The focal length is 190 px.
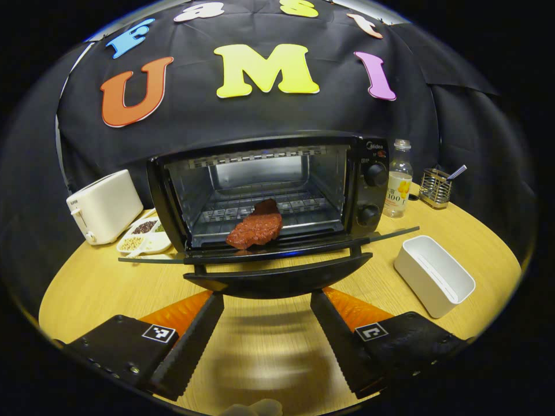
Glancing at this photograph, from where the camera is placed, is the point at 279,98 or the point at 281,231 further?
the point at 279,98

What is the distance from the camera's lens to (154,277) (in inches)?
8.92

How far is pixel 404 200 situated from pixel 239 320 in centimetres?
37.5

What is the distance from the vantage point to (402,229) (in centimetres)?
30.4

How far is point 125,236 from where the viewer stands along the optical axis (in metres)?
0.31

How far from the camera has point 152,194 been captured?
0.669ft

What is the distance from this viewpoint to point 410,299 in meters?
0.16

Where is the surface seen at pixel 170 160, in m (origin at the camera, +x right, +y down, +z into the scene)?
(-0.127, -0.065, 0.189)

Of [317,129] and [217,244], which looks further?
[317,129]

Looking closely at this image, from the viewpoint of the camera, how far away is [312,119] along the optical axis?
0.51 m

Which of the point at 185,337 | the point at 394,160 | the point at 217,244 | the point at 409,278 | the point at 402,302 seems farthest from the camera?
the point at 394,160

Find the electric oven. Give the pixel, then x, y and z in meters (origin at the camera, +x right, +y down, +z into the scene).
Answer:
[270, 193], at (-0.014, -0.033, 0.380)

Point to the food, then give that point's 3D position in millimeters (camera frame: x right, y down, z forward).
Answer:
(255, 230), at (-28, 32, 234)

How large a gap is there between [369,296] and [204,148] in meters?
0.28

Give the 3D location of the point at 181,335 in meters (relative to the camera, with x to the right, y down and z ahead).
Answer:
(-0.049, 0.076, 0.064)

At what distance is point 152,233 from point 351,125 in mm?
677

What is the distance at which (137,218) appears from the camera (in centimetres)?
41.9

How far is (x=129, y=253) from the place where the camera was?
0.873ft

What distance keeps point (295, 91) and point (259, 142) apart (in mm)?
437
